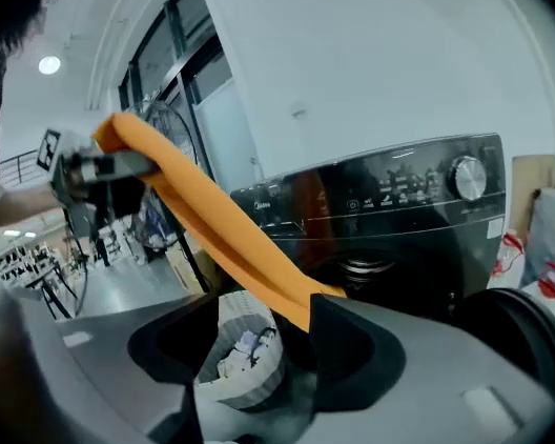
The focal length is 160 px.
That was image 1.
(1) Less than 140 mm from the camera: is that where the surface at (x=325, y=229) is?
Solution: No.
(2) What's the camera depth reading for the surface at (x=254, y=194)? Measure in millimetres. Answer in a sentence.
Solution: The depth of the surface at (x=254, y=194) is 355 mm.
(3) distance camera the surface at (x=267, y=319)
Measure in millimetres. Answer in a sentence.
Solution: From where the picture was taken, the surface at (x=267, y=319) is about 656 mm away.
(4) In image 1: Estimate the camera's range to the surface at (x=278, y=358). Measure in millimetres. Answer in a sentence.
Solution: Measured from the camera, the surface at (x=278, y=358) is 402 mm away.
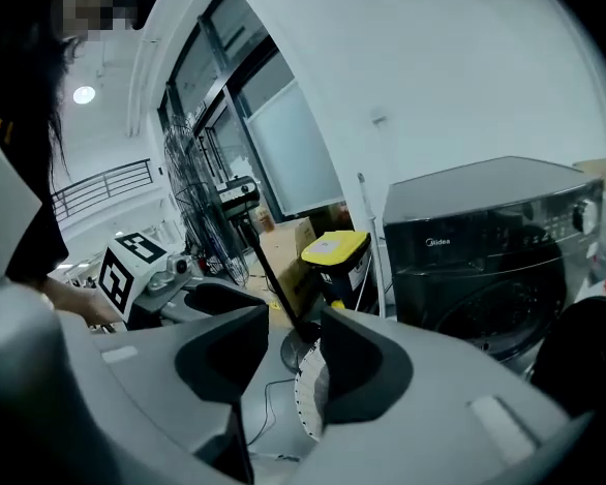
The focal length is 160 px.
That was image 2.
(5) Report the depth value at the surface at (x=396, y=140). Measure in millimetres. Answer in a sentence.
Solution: From where the picture was taken, the surface at (x=396, y=140) is about 712 mm away.
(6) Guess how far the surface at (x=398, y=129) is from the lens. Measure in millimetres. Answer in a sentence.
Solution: The distance from the camera to the surface at (x=398, y=129) is 677 mm.
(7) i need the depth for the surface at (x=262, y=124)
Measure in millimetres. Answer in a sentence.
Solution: From the viewpoint of this photo, the surface at (x=262, y=124) is 1401 mm away.
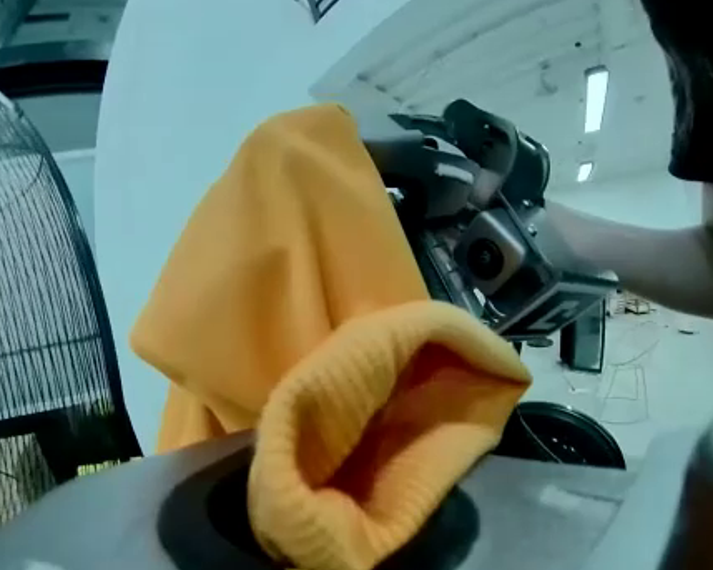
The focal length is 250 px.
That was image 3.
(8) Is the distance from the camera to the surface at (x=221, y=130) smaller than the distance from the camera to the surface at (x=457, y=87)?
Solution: Yes.
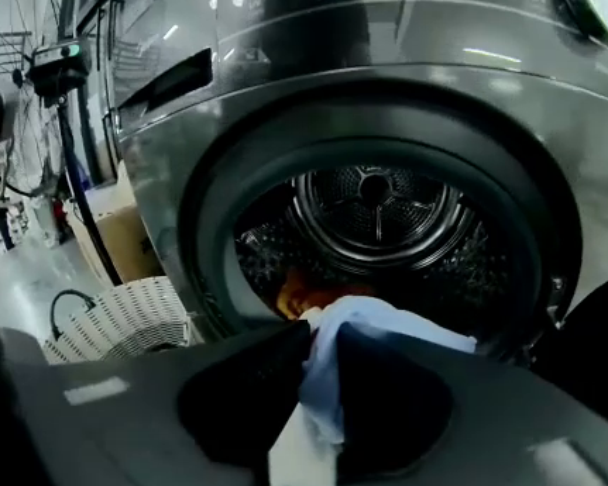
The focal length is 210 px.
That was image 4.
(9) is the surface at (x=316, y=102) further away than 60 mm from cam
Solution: Yes.
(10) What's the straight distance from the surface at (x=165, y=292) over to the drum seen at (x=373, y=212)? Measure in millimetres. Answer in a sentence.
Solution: The vector from the surface at (x=165, y=292) to the drum seen at (x=373, y=212) has a length of 629 mm.
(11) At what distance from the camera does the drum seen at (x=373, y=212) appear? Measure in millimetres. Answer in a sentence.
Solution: From where the picture was taken, the drum seen at (x=373, y=212) is about 643 mm away.
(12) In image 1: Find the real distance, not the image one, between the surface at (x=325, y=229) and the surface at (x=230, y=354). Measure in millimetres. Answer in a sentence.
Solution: The Euclidean distance from the surface at (x=325, y=229) to the surface at (x=230, y=354) measures 754 mm.
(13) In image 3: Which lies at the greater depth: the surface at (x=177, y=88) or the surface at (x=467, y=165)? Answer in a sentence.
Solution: Checking the surface at (x=177, y=88) against the surface at (x=467, y=165), the farther from the camera turns out to be the surface at (x=177, y=88).
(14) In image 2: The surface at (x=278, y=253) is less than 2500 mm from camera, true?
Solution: Yes.
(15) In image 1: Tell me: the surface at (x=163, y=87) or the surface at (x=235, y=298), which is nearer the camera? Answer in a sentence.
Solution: Comparing the surface at (x=163, y=87) with the surface at (x=235, y=298), the nearer to the camera is the surface at (x=235, y=298).
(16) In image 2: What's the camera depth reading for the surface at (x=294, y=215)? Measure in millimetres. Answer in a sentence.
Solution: By my estimate, the surface at (x=294, y=215) is 1828 mm from the camera.
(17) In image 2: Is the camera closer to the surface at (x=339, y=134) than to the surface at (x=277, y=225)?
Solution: Yes.
